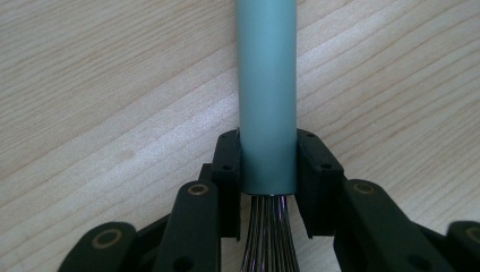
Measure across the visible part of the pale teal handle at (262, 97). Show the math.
Real size ≈ 1.9 cm
Edge pixels: (240, 97), (296, 97)
Size in pixels = 296 - 240 = 56 px
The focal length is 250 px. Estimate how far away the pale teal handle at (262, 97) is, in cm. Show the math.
Distance = focal length * real size / size in pixels = 250 * 1.9 / 56 = 8.5 cm
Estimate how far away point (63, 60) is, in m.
0.117
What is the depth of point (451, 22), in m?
0.117
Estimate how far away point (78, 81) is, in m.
0.117
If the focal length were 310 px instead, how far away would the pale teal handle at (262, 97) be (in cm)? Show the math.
Distance = focal length * real size / size in pixels = 310 * 1.9 / 56 = 10.5 cm
